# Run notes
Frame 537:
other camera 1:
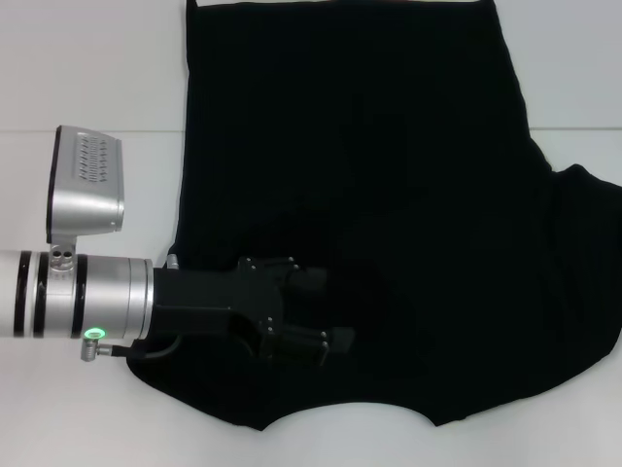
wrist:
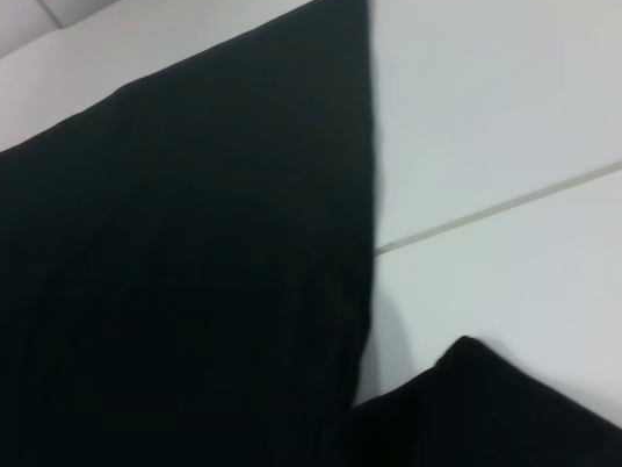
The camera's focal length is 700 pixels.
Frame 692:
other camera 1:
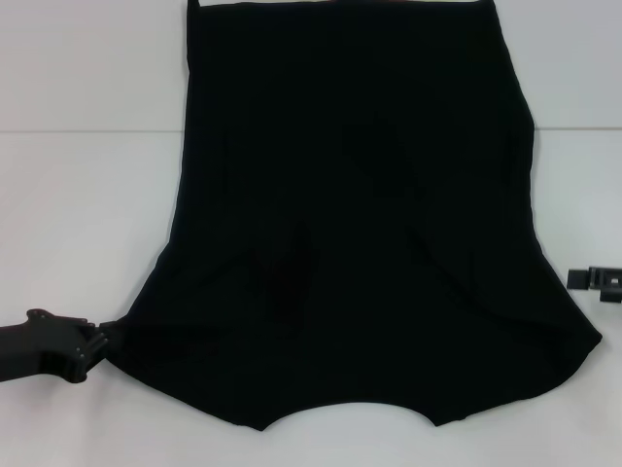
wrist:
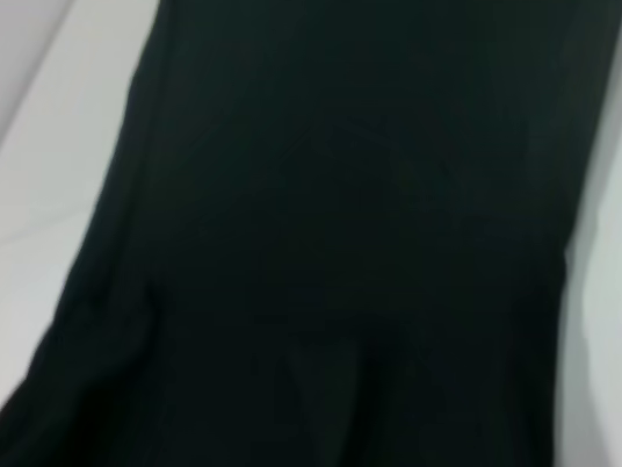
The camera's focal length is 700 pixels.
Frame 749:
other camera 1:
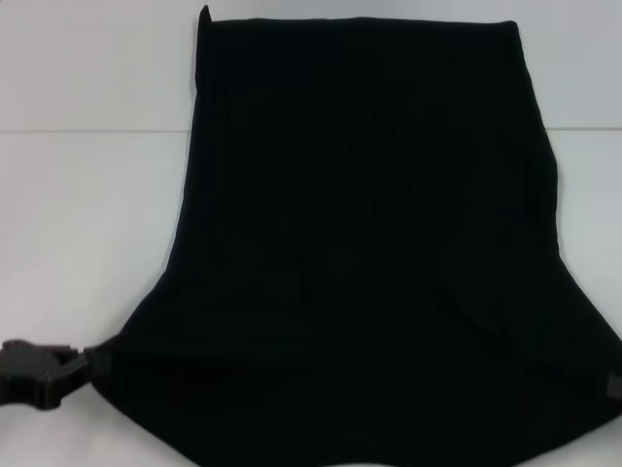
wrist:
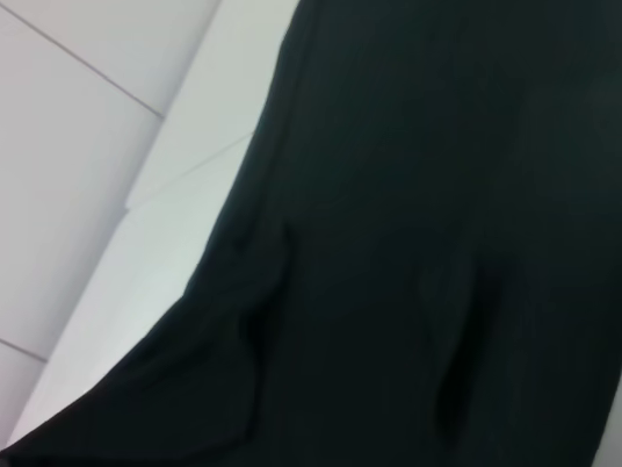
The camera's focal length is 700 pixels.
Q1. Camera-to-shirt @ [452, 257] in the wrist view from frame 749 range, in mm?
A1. 344 mm.

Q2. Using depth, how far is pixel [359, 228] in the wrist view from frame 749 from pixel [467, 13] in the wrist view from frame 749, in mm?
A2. 174 mm.

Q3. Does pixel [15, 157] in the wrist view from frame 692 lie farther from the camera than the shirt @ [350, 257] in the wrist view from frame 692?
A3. Yes.

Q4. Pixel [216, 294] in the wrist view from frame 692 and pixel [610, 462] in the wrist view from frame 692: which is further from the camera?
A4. Pixel [216, 294] in the wrist view from frame 692.

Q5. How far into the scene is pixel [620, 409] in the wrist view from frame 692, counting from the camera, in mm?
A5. 247 mm.

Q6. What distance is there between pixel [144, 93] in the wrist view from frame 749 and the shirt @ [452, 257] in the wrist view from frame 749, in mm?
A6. 831 mm.

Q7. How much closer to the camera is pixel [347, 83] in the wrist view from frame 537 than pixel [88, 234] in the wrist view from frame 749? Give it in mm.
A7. 523 mm.

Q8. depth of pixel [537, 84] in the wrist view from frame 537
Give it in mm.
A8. 386 mm.

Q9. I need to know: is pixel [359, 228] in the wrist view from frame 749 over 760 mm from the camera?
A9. No.

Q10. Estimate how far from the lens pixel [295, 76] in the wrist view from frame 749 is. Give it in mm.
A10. 684 mm.

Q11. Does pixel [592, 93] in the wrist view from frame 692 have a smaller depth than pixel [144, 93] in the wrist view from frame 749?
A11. Yes.

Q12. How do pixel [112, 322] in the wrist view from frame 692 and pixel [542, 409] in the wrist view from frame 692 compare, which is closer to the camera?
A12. Pixel [542, 409] in the wrist view from frame 692.

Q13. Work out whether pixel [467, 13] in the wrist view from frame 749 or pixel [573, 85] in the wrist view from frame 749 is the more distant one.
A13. Pixel [467, 13] in the wrist view from frame 749.

